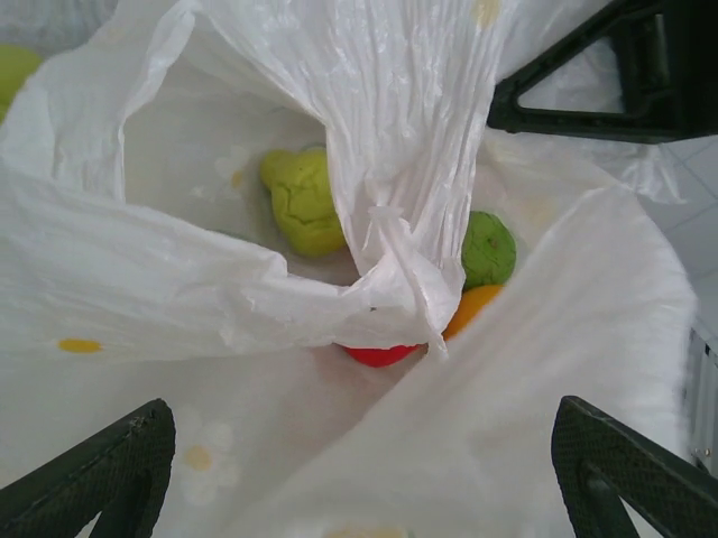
> Which side should I shove the darker green round fruit @ (489, 249) from, left or right, so it slides out of the frame across the closer side edge?
left
> Suppose this photo were printed on window glass so it reads correctly from indoors. Seen from indoors, is the darker green round fruit @ (489, 249) to the right or left of the pale green lumpy fruit @ (302, 202)?
right
